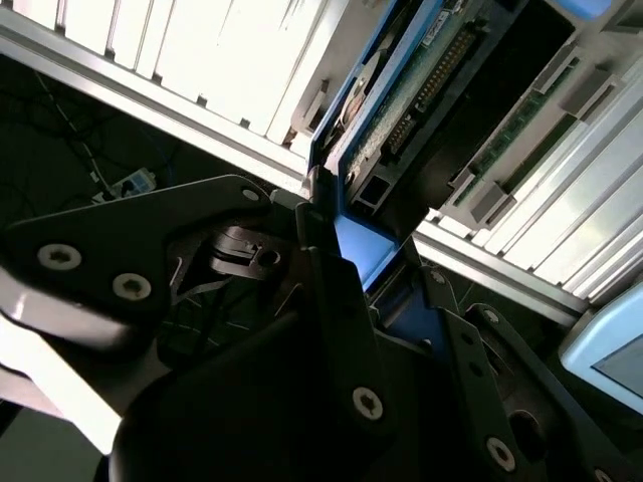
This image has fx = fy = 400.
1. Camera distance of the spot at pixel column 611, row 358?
16.5 inches
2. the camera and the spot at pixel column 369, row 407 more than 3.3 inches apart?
no
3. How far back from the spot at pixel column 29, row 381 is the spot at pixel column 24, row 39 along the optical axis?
9.6 inches
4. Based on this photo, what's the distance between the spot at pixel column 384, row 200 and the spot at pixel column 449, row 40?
1.9 inches
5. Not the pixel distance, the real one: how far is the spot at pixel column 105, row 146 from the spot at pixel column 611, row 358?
52.9 inches
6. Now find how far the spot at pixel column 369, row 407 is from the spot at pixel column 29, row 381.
2.5 inches
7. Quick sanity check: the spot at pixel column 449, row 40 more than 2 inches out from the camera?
yes
